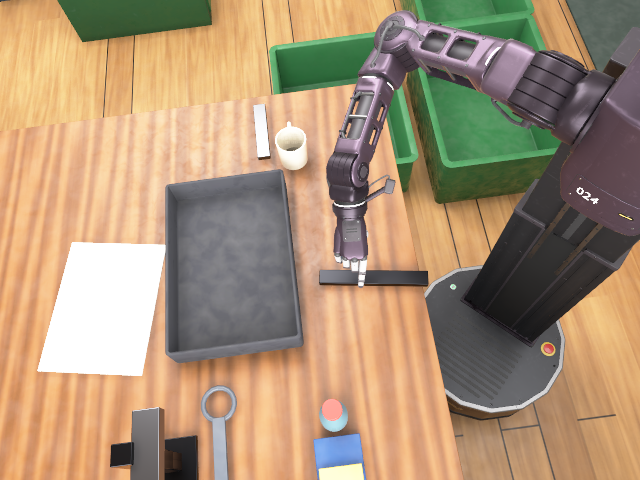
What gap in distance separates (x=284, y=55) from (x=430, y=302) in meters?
1.320

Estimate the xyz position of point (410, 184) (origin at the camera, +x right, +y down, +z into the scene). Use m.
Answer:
(0.404, -0.248, 2.415)

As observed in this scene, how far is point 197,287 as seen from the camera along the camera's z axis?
1.320 meters

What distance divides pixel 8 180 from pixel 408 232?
3.610ft

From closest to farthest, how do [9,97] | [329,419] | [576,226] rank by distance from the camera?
[329,419] → [576,226] → [9,97]

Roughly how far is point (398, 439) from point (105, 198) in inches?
37.93

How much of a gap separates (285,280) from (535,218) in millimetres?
617

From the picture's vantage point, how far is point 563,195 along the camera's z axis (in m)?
0.881

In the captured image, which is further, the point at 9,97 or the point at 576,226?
the point at 9,97

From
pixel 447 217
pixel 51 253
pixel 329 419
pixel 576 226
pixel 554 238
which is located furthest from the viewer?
pixel 447 217

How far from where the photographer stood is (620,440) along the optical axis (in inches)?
75.83

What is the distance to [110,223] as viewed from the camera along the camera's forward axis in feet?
4.654

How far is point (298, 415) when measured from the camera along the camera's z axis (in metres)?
1.188

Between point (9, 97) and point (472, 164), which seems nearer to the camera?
point (472, 164)

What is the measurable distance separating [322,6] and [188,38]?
0.735 m

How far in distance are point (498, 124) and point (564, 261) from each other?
1331 millimetres

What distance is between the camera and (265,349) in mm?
1229

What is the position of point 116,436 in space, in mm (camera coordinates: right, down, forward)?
(-448, 432, 1191)

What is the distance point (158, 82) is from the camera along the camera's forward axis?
9.018 feet

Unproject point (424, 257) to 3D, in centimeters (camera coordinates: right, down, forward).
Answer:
(43.7, 7.3, 226.4)

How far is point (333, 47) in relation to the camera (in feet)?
8.089

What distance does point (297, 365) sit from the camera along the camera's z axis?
48.59 inches

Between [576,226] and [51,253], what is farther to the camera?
[51,253]
